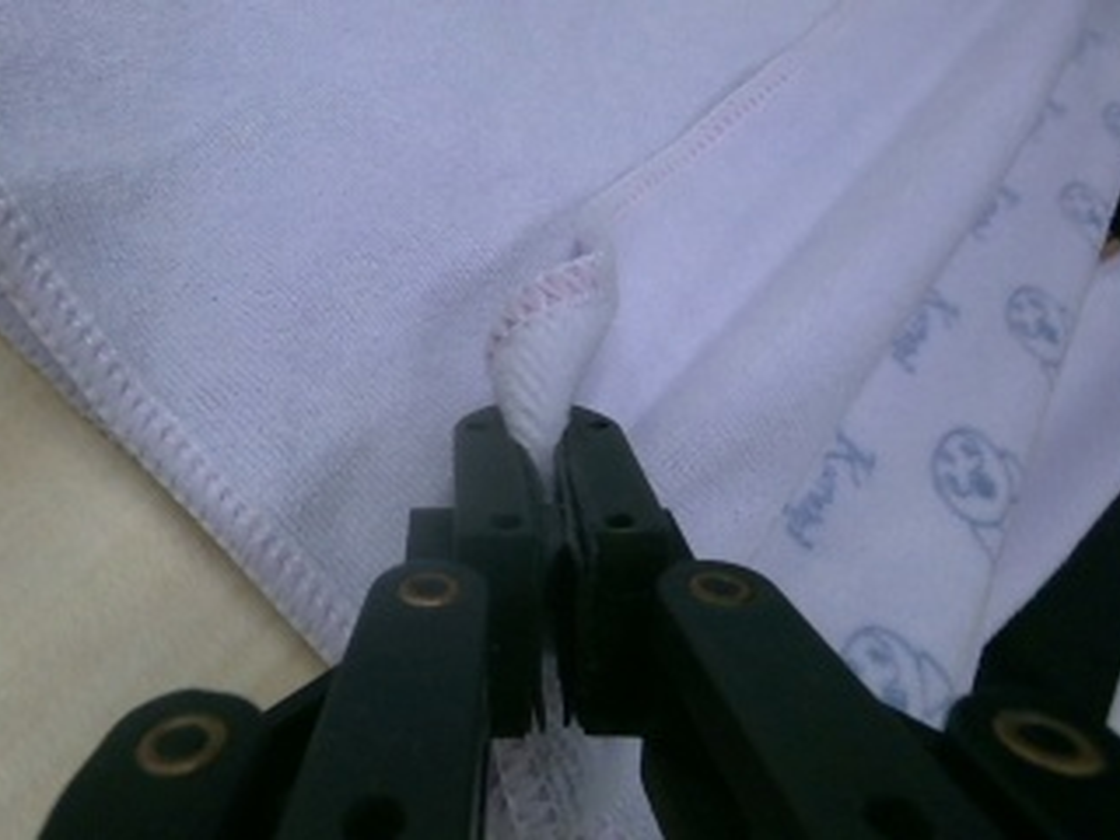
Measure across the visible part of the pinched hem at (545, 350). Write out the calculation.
Physical size ≈ 1.7 cm
Edges: (492, 329), (586, 367)
Size in the image = √((586 - 492)² + (367 - 329)²) = 101 px
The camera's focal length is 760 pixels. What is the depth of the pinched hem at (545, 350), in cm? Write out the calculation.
Depth = focal length × physical size / size in the image = 760 × 1.7 / 101 = 12.8 cm
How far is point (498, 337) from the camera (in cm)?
12.6
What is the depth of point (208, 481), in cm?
10.1
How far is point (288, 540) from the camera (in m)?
0.10
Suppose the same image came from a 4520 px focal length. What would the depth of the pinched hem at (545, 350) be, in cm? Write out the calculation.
Depth = focal length × physical size / size in the image = 4520 × 1.7 / 101 = 76.1 cm
